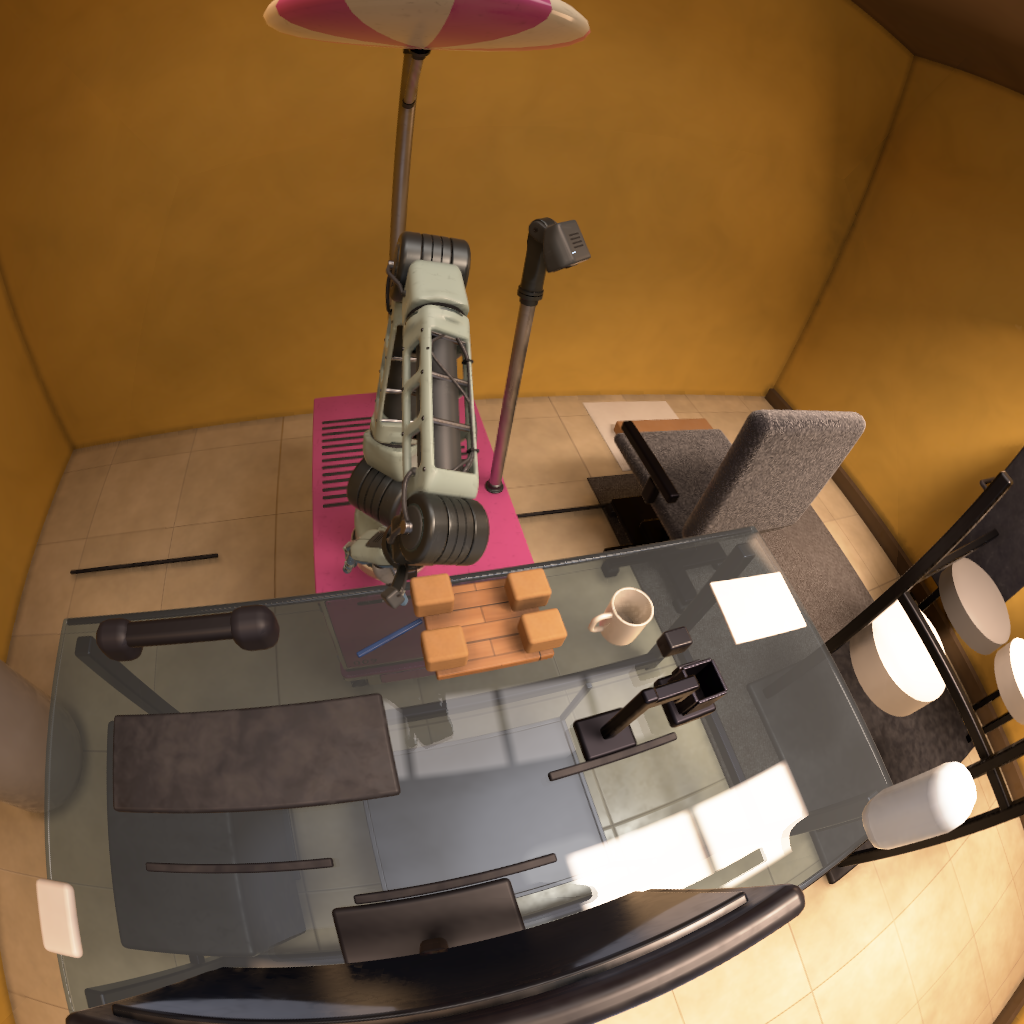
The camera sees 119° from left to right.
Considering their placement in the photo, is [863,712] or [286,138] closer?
[286,138]

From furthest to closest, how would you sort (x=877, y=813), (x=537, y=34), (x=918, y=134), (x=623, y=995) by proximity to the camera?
(x=918, y=134) → (x=877, y=813) → (x=537, y=34) → (x=623, y=995)

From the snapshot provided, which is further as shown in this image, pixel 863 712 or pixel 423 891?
pixel 863 712

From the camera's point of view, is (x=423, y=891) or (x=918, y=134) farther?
(x=918, y=134)

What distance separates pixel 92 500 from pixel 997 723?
4.461m

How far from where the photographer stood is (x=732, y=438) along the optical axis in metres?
2.758

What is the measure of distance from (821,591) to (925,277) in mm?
1853

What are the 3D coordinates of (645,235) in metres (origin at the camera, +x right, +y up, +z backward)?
(0.642, 1.330, -2.052)

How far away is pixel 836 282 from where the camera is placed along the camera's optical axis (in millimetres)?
2411

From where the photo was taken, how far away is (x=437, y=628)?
87.3cm

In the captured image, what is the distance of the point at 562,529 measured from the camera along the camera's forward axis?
81.95 inches

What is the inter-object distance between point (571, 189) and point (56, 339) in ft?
8.056

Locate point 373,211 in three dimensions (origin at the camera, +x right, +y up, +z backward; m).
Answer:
(-0.555, 1.205, -1.666)

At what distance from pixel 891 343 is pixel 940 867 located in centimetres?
273.3

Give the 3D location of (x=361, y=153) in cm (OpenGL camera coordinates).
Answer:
(-57.1, 136.1, -146.2)

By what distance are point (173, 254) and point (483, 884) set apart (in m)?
2.278

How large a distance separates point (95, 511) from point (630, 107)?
297.1 centimetres

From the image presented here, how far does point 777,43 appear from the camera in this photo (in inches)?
50.33

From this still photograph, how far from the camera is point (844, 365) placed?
251.2cm

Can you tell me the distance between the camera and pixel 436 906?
0.558 m

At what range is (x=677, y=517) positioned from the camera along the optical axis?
61.15 inches

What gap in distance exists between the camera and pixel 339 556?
3.614 ft

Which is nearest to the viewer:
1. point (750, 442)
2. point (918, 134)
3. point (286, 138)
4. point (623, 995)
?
point (623, 995)
